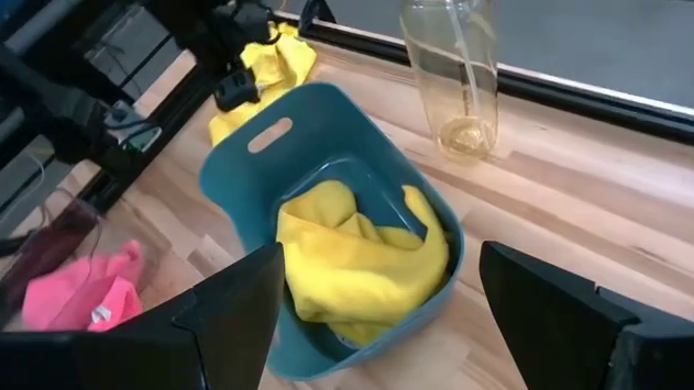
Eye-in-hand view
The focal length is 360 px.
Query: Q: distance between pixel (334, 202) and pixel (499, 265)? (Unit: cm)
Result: About 33.5cm apart.
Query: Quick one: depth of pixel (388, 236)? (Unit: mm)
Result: 400mm or so.
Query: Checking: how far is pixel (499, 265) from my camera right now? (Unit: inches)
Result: Approximately 3.7in.
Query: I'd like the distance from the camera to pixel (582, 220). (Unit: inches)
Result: It's about 13.8in away.
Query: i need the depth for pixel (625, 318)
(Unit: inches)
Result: About 2.4in.
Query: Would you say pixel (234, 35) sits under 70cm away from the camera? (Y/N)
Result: Y
